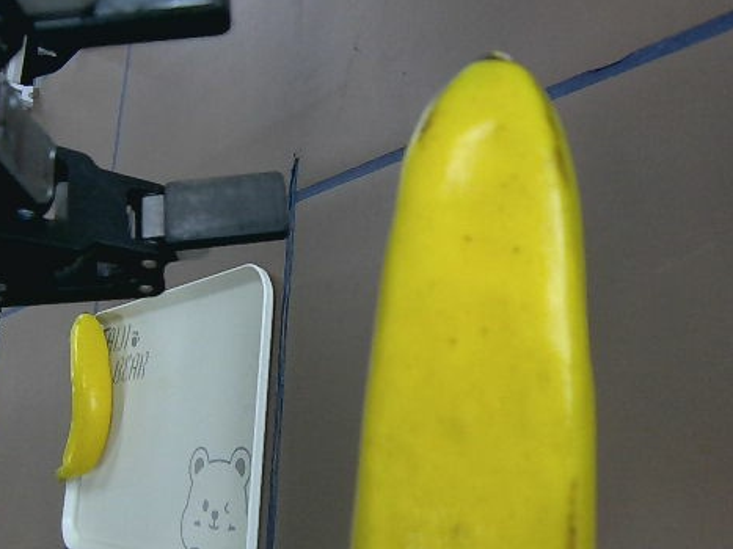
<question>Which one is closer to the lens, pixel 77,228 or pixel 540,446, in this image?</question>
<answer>pixel 540,446</answer>
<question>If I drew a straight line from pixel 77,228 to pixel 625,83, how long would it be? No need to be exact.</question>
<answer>0.30 m</answer>
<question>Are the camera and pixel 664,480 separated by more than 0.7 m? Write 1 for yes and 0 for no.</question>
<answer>0</answer>
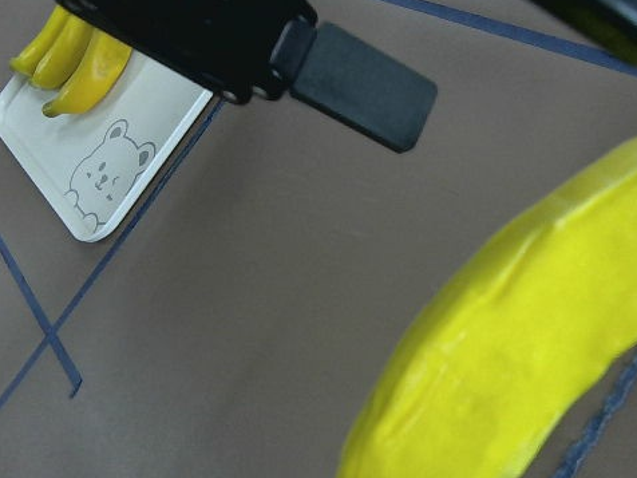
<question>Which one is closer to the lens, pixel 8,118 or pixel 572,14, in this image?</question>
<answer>pixel 572,14</answer>
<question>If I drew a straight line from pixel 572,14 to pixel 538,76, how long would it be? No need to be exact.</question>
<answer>0.28 m</answer>
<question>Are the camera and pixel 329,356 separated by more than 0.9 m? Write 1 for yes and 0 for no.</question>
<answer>0</answer>
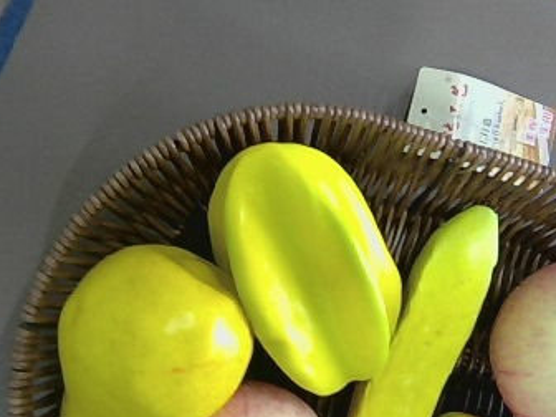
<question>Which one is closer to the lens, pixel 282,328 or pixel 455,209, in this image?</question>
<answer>pixel 282,328</answer>
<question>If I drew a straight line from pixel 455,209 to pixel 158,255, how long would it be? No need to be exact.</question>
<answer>0.14 m</answer>
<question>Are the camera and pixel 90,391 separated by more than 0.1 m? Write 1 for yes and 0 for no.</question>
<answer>1</answer>
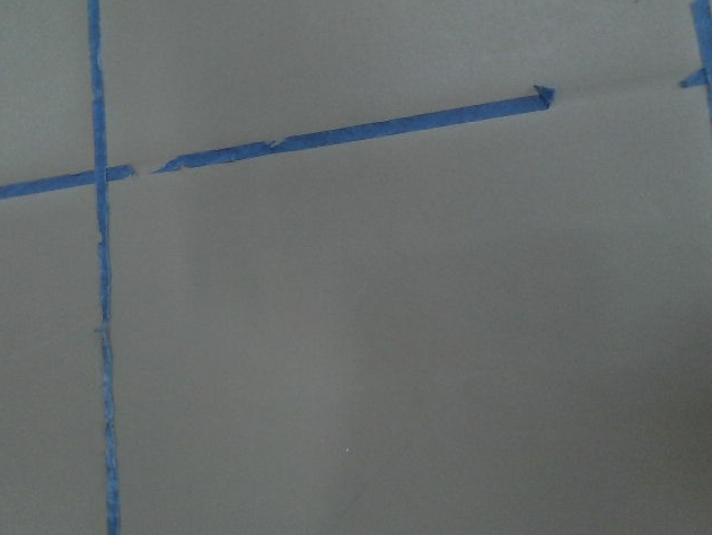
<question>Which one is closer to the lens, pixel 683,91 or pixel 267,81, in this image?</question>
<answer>pixel 683,91</answer>
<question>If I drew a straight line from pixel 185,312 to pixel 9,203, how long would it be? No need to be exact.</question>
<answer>0.17 m</answer>
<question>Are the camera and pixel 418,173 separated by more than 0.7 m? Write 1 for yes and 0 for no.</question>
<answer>0</answer>
